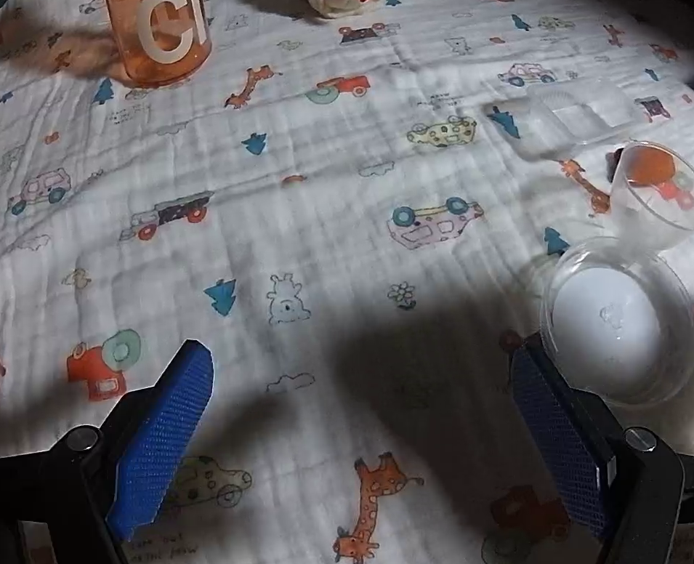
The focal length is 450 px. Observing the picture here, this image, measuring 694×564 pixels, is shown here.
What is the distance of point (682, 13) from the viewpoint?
419mm

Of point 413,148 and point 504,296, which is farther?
point 413,148

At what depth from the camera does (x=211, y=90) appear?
11.41 inches

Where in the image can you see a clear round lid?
(620, 321)

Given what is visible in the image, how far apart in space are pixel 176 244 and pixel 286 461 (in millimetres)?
124

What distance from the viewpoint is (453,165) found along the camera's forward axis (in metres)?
0.26

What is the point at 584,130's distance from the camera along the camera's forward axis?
0.28 m

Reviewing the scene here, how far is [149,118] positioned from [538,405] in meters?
0.29

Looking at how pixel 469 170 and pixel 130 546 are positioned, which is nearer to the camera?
pixel 130 546

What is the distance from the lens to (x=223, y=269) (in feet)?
0.72

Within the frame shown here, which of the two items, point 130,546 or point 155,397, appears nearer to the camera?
point 155,397

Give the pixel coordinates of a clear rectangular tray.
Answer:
(569,115)

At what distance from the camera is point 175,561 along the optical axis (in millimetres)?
151

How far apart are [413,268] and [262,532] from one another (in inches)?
5.62

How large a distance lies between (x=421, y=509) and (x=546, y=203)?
0.18 m

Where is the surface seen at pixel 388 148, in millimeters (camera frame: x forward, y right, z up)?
(261, 25, 80)

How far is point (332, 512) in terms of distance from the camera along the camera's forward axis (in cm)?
16.6

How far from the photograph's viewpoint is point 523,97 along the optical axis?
29.3 cm

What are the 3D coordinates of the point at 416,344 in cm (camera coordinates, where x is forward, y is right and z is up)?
(20.3, 3.1, -2.9)
